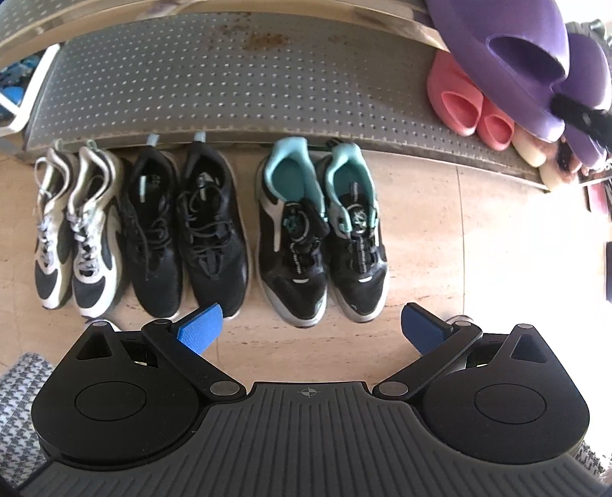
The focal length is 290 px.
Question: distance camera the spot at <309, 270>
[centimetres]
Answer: 37.8

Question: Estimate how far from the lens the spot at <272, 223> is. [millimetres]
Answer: 372

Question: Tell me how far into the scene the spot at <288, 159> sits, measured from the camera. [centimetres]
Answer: 36.9

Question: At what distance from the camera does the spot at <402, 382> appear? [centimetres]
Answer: 6.4

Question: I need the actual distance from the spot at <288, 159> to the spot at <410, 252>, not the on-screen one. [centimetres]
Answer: 26.3

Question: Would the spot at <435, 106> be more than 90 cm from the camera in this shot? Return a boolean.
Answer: false

